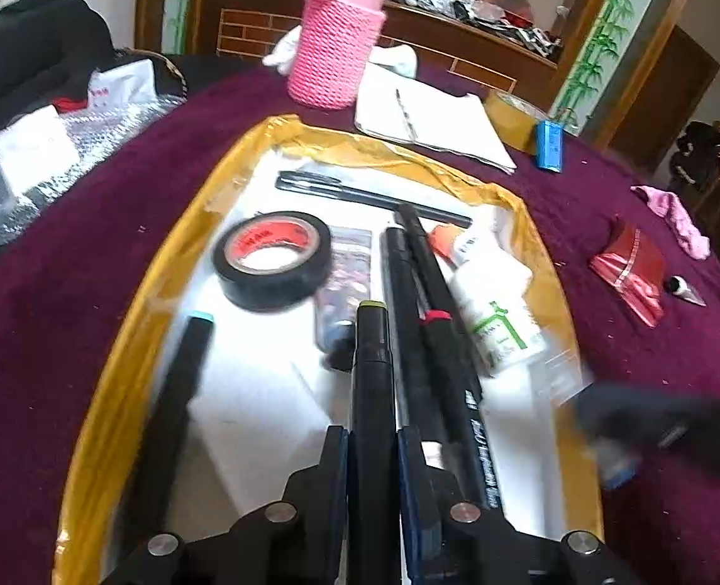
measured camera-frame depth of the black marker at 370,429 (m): 0.112
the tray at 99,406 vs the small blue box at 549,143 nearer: tray
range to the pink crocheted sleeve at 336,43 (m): 0.316
